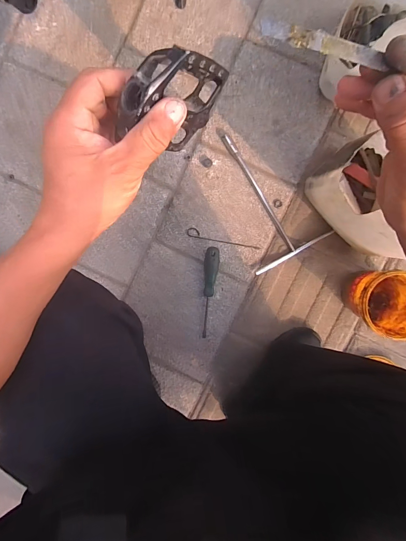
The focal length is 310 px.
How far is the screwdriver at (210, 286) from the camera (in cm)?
69.6
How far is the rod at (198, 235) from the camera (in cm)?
70.8
